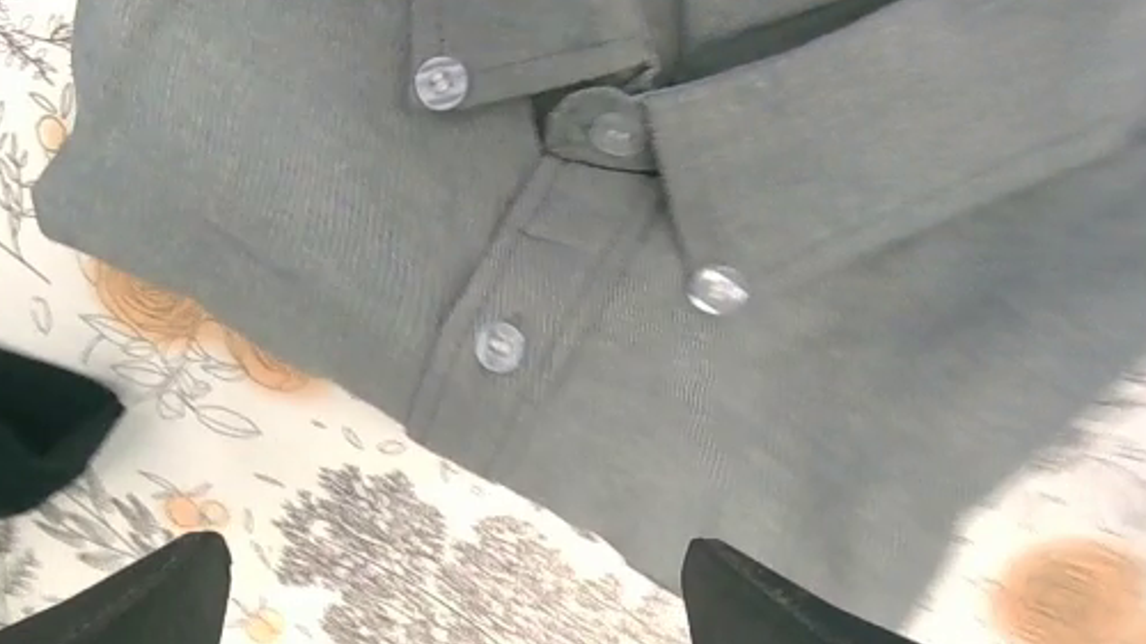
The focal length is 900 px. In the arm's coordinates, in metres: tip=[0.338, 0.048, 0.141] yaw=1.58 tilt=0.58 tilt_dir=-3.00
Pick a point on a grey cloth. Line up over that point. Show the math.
Grey cloth: at (929, 122)
Spot straight below the gripper: (485, 429)
Gap right in the picture ≈ 0.088 m
Gap up in the picture ≈ 0.071 m
Picture right, in the arm's axes = (cos(yaw), sin(yaw)) = (cos(1.58), sin(1.58)) = (-0.009, 1.000)
Picture up, in the arm's axes = (-sin(yaw), cos(yaw)) = (-1.000, -0.009)
Move = gap right · picture right + gap up · picture up = 0.088 · (-0.009, 1.000) + 0.071 · (-1.000, -0.009) = (-0.072, 0.087) m
New position = tip + move = (0.338, 0.048) + (-0.072, 0.087) = (0.266, 0.135) m
Distance to move = √((-0.072)² + 0.087²) = 0.113 m
Already lined up (within 0.02 m)? 0.113 ≥ 0.02, so no
